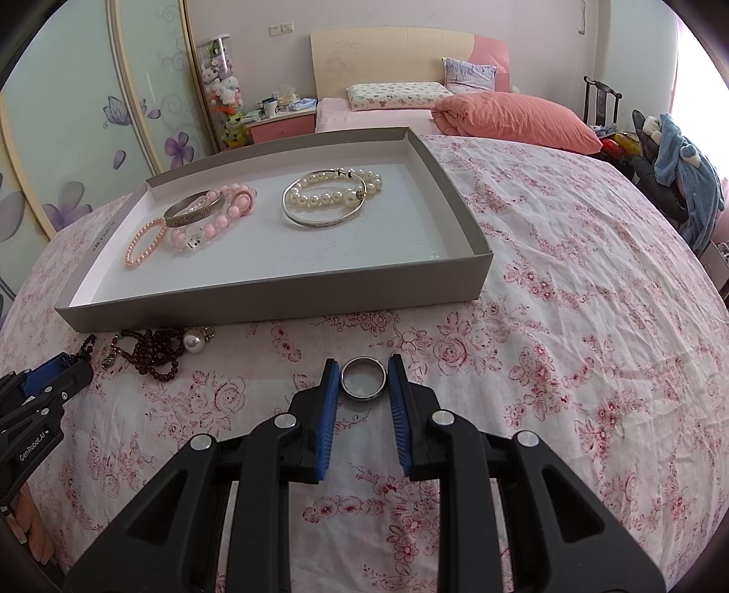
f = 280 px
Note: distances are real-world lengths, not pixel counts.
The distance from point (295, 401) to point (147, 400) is 0.111 meters.
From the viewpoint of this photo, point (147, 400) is 0.119 meters away.
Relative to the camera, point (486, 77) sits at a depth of 1.441 meters.
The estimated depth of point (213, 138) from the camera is 1.750 meters.
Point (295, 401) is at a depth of 0.087 meters.
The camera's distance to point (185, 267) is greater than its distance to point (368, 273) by 0.062 meters.
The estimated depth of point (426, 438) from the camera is 0.071 meters.
